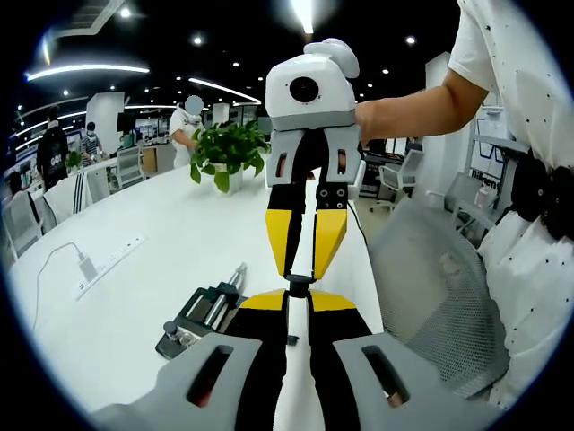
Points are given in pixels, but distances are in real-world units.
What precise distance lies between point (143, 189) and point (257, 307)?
40.32 inches

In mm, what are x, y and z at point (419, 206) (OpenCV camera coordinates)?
(273, -6, 347)

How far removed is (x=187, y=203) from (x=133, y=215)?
23.0 cm

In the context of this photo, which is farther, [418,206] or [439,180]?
[439,180]

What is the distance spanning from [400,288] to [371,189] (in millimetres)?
2878

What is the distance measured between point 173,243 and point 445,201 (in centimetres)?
246.9

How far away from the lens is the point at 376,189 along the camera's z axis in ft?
9.496

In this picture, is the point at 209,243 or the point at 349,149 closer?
the point at 349,149

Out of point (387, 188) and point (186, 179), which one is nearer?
point (186, 179)

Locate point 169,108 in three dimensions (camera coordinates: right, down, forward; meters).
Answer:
(-4.155, -3.380, 4.649)

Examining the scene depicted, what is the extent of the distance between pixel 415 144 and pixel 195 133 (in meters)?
2.914

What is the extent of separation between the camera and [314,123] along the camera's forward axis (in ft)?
0.505

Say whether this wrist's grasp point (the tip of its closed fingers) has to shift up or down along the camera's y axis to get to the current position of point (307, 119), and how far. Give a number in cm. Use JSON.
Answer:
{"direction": "up", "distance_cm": 13.6}

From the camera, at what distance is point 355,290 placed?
12.71 inches

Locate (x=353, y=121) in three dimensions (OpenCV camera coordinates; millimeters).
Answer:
(52, -76, 147)

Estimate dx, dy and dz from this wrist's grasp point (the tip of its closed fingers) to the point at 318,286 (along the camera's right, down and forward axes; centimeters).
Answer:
(4.3, 8.5, 21.4)

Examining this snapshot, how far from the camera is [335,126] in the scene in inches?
6.12

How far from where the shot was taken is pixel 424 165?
7.397 feet

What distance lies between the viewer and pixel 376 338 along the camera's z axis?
54 mm

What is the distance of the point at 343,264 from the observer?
0.396 meters

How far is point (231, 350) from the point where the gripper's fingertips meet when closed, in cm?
6.8

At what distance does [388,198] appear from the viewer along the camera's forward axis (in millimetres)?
2870

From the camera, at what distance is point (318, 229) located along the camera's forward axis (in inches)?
4.88

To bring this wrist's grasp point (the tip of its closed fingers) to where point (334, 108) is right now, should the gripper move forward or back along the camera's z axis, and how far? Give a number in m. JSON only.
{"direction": "forward", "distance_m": 0.020}

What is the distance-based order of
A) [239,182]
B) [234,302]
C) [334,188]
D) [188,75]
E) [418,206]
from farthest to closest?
[188,75]
[239,182]
[418,206]
[234,302]
[334,188]

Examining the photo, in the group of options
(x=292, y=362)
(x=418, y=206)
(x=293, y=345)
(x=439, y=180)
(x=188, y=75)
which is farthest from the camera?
(x=188, y=75)

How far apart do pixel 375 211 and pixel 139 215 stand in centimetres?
256.7
